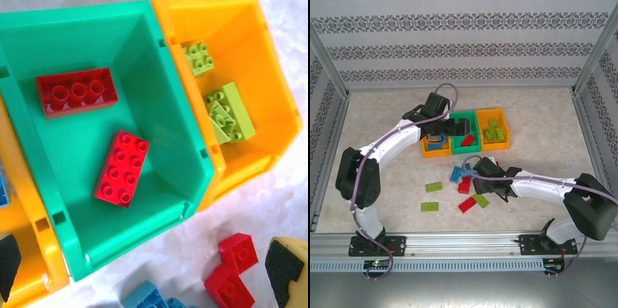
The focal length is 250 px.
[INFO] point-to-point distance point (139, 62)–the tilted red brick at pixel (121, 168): 92 mm
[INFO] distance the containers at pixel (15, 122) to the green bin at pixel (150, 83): 112 mm
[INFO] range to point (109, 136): 242 mm
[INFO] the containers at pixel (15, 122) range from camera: 138 mm
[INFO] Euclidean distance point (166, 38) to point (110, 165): 111 mm
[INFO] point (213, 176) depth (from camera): 200 mm
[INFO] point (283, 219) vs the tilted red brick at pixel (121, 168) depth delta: 118 mm
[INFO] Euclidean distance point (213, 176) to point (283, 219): 200 mm
